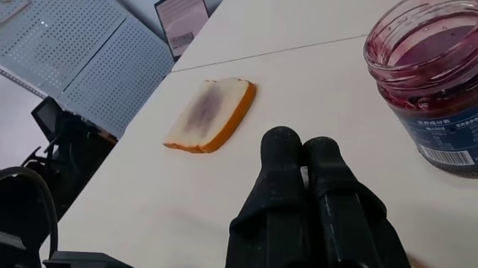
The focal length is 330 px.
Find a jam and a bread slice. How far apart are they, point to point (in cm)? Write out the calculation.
Jam: pixel (447, 64), depth ≈ 12.6 cm
Bread slice: pixel (212, 116), depth ≈ 39.2 cm
Difference in the image plane ≈ 13.3 cm
Depth difference = 39.2 - 12.6 = 26.6 cm
Total distance = √(difference in the image plane² + depth difference²) = √(13.3² + 26.6²) = 29.7 cm
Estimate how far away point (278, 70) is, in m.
0.382
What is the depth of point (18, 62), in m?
1.275
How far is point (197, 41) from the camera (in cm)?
68.9
